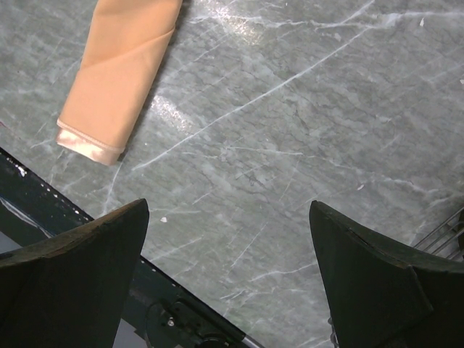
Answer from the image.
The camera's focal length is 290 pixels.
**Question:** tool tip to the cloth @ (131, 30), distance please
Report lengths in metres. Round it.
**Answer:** That's about 0.27 metres.

